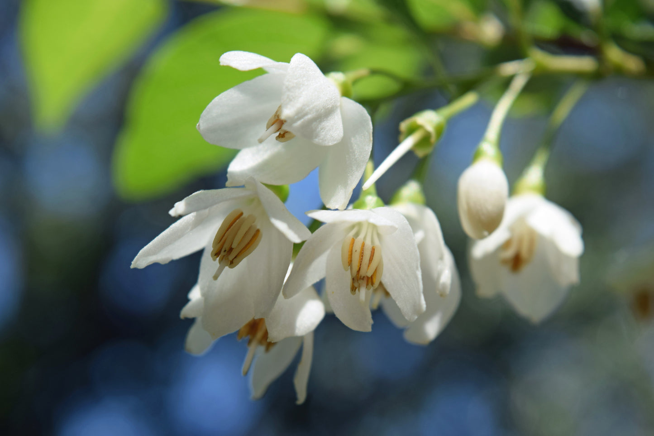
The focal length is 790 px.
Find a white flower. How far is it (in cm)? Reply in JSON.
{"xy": [232, 251], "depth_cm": 10.2}
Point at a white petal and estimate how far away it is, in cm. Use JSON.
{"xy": [401, 265], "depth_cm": 10.0}
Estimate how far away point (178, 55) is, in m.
0.152
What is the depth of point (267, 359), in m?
0.118
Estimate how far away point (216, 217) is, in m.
0.105
